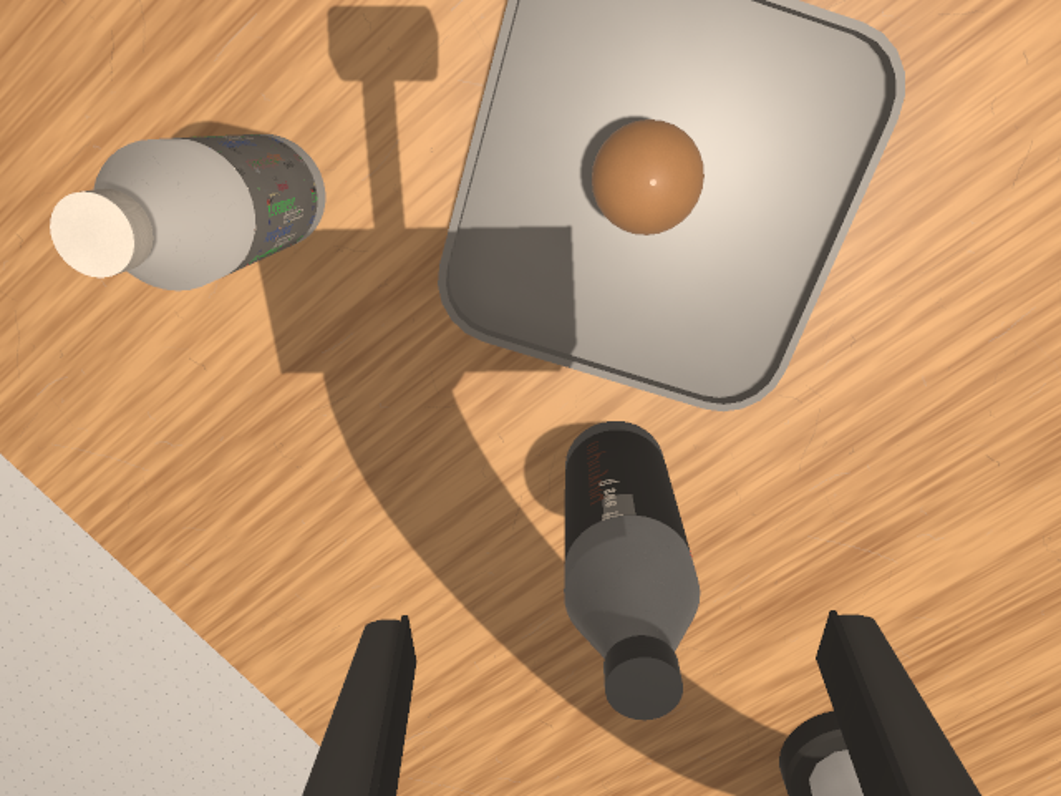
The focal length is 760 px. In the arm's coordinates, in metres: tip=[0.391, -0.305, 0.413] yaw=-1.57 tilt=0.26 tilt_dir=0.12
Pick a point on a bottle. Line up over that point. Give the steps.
Bottle: at (627, 566)
Where the gripper would land: (581, 260)
Error right in the picture ≈ 0.017 m
Error up in the picture ≈ -0.106 m
Picture right, in the arm's axes = (cos(yaw), sin(yaw)) = (cos(-1.57), sin(-1.57)) = (0.001, -1.000)
Picture up, in the arm's axes = (-sin(yaw), cos(yaw)) = (1.000, 0.001)
Move = error right * picture right + error up * picture up = 0.017 * (0.001, -1.000) + (-0.106) * (1.000, 0.001) = (-0.106, -0.017) m
Goal = tip + move = (0.391, -0.305) + (-0.106, -0.017) = (0.285, -0.322) m
Distance to move = sqrt((-0.106)^2 + (-0.017)^2) = 0.107 m
Lined up before moving (within 0.02 m)? 0.107 >= 0.02, so no
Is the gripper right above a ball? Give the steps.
Ball: at (647, 176)
Where the gripper would land: (581, 260)
Error right in the picture ≈ 0.030 m
Error up in the picture ≈ 0.049 m
Picture right, in the arm's axes = (cos(yaw), sin(yaw)) = (cos(-1.57), sin(-1.57)) = (0.001, -1.000)
Picture up, in the arm's axes = (-sin(yaw), cos(yaw)) = (1.000, 0.001)
Move = error right * picture right + error up * picture up = 0.030 * (0.001, -1.000) + 0.049 * (1.000, 0.001) = (0.049, -0.030) m
Goal = tip + move = (0.391, -0.305) + (0.049, -0.030) = (0.440, -0.335) m
Distance to move = sqrt(0.049^2 + (-0.030)^2) = 0.057 m
Lined up (within 0.02 m)? 0.057 >= 0.02, so no
